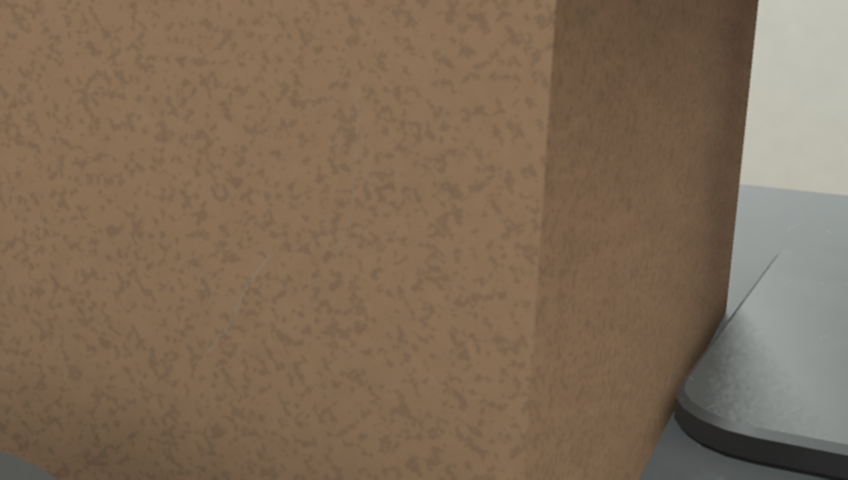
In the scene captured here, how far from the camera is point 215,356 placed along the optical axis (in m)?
0.210

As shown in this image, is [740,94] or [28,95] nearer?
[28,95]

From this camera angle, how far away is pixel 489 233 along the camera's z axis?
0.187 metres

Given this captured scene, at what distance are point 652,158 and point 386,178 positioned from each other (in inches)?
3.59

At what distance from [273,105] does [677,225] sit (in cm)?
14.4

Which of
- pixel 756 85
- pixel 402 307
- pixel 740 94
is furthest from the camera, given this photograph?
pixel 756 85

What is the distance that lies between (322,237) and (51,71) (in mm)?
56

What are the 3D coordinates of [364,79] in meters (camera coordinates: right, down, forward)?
(-0.009, -0.025, 0.189)

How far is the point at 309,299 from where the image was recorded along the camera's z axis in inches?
7.90

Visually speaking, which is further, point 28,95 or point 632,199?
point 632,199

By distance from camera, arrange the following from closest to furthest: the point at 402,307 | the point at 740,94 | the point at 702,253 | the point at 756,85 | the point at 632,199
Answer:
the point at 402,307, the point at 632,199, the point at 702,253, the point at 740,94, the point at 756,85

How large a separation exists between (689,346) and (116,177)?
202 millimetres

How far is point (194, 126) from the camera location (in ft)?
0.662

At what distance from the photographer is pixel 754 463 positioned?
0.311 metres

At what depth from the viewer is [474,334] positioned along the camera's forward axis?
0.191 meters

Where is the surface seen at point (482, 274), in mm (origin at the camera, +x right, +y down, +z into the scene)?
(9, 5, 189)

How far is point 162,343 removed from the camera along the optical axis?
0.699 feet

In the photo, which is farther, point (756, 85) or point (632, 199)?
point (756, 85)

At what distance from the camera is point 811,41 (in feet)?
11.327

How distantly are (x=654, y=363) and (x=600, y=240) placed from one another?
0.282 ft

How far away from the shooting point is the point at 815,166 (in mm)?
3526

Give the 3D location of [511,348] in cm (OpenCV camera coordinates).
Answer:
(1.3, 1.7, 19.0)
